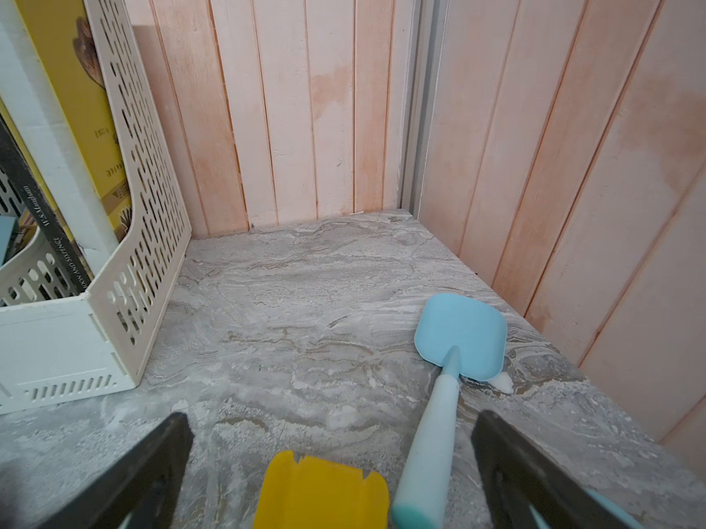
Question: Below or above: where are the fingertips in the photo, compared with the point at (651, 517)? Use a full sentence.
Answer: In the photo, the fingertips are above the point at (651, 517).

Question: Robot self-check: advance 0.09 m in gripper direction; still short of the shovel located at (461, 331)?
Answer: Yep

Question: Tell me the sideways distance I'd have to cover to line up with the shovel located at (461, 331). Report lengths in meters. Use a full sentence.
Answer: The lateral move that lines the hand up with the shovel located at (461, 331) is 0.115 m right.

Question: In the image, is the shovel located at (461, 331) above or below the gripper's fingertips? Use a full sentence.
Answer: In the image, the shovel located at (461, 331) is above the gripper's fingertips.

